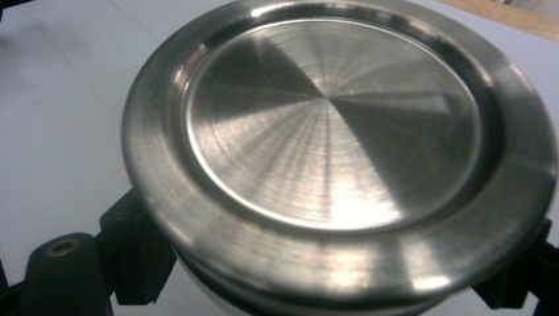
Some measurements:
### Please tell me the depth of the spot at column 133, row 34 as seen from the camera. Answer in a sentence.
It's about 0.343 m away.

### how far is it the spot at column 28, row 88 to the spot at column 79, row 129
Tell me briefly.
Just about 0.096 m.

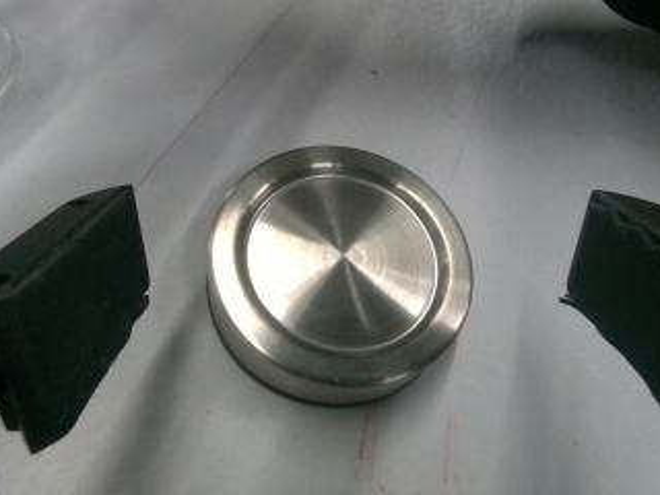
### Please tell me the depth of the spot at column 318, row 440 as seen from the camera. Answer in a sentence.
It's about 0.113 m away.

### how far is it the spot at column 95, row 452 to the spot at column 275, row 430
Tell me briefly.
Just about 0.042 m.

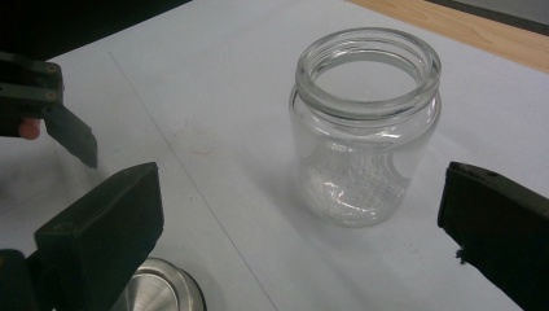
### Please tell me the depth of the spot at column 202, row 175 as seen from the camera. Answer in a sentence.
It's about 0.229 m away.

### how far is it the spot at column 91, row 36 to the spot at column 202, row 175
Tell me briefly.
Just about 0.355 m.

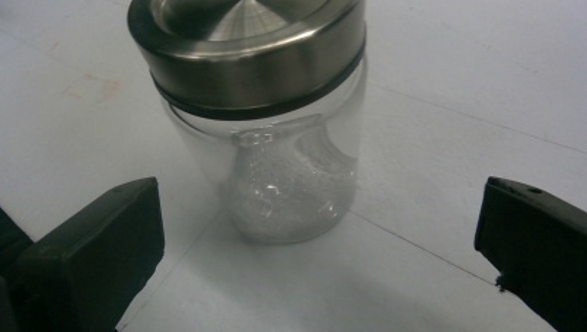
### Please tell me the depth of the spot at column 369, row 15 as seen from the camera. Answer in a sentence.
It's about 0.266 m away.

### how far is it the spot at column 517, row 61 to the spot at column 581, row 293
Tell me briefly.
Just about 0.200 m.

